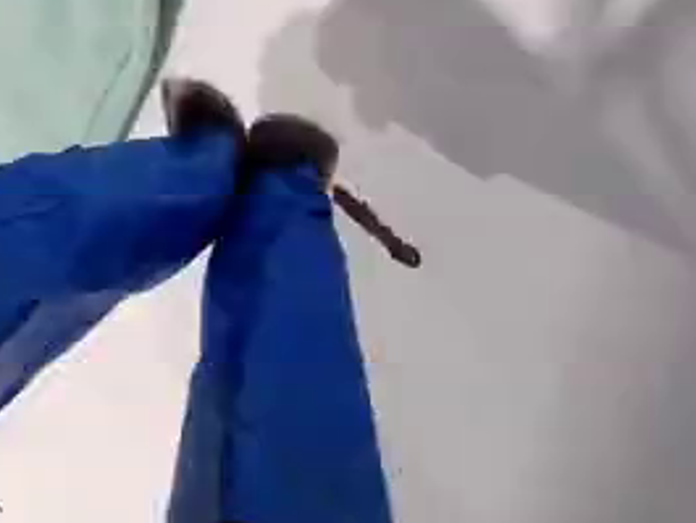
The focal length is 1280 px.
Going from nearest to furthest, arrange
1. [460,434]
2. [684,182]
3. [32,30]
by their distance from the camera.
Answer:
[684,182], [460,434], [32,30]

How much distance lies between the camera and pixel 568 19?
0.537 feet

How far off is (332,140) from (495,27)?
0.107 ft

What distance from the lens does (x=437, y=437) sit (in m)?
0.192

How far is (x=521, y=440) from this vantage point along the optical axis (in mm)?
182

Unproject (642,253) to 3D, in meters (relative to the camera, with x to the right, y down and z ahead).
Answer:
(0.036, -0.001, 0.164)

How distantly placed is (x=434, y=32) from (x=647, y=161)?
0.035 m

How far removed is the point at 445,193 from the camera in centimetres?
18.1

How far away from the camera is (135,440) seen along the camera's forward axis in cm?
23.9

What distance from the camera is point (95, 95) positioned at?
0.225 m

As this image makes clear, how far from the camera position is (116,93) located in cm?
22.1

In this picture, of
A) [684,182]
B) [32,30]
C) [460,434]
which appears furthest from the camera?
[32,30]

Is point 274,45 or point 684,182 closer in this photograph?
point 684,182

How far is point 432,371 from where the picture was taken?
19.0cm

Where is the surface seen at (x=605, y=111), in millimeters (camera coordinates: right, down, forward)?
(31, -18, 163)

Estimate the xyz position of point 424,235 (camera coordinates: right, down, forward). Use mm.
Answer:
(11, -4, 185)

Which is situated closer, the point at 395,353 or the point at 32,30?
the point at 395,353

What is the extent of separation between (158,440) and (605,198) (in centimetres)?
10.4

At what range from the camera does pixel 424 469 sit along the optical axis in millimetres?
194

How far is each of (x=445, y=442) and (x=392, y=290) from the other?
2.4cm

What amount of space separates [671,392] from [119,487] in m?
0.119

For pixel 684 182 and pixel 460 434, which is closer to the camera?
pixel 684 182

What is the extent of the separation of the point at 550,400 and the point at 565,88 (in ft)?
0.139
